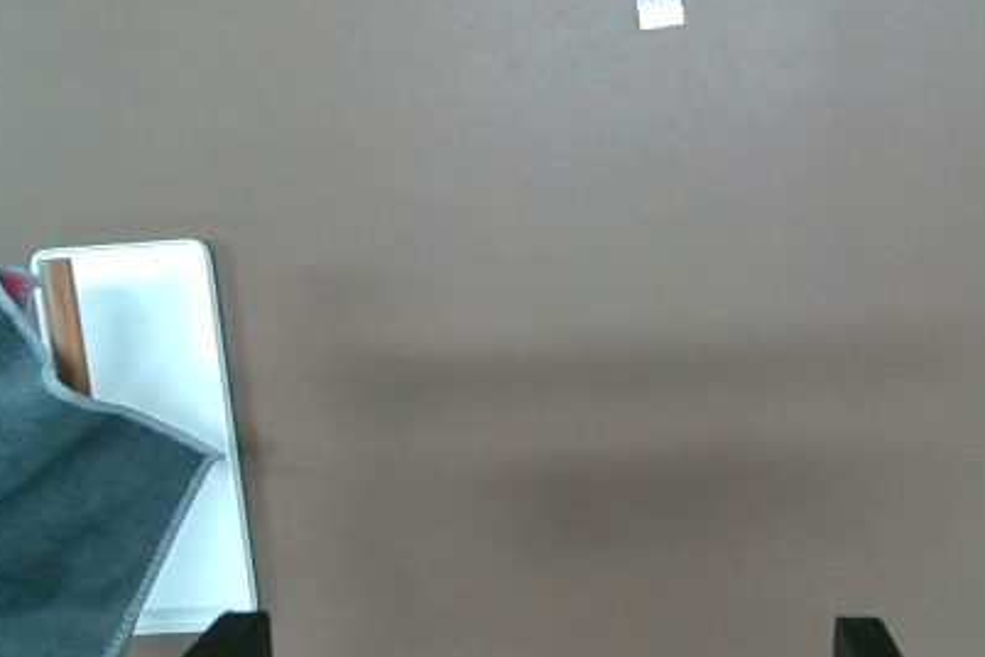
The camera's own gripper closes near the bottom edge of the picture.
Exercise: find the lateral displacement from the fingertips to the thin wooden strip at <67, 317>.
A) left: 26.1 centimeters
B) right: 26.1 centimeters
A

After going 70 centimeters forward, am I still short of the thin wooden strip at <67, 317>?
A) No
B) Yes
A

